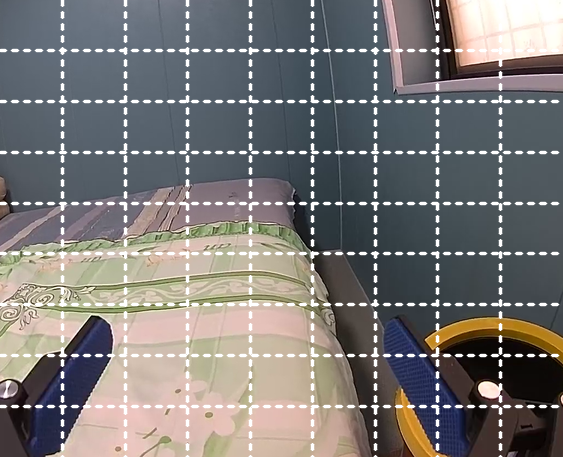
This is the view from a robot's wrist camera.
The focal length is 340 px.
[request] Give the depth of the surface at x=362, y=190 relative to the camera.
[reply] 141 cm.
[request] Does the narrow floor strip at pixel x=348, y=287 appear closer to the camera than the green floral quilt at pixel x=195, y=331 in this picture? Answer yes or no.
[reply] No.
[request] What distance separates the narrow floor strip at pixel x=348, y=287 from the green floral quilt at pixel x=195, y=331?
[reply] 115 cm.
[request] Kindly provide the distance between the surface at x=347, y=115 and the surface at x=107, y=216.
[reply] 118 cm.
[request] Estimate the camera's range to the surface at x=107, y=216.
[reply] 134 cm.
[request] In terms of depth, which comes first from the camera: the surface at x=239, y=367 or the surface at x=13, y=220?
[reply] The surface at x=239, y=367.
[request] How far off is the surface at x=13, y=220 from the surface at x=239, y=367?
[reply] 185 cm.
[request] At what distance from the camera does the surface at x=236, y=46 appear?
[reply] 153 cm.
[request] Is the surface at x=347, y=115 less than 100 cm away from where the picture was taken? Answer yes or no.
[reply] No.
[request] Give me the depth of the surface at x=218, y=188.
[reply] 159 cm.
